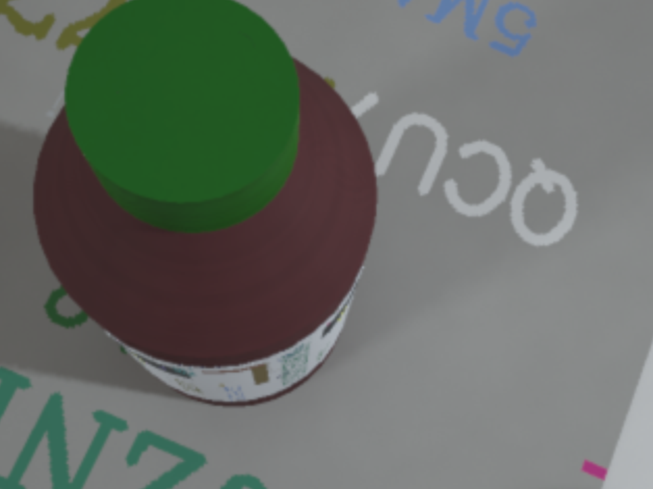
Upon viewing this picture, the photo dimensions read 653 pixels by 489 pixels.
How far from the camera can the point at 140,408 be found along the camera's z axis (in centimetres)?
21.9

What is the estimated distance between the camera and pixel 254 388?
0.19 metres

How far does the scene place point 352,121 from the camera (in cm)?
15.1

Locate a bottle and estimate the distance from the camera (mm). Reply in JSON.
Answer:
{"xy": [206, 196], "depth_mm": 110}

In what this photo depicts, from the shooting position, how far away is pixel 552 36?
25.5 cm

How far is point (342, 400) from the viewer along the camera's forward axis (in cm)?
22.2

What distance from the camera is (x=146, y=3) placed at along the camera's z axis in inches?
4.62

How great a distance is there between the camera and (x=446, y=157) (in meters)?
0.24
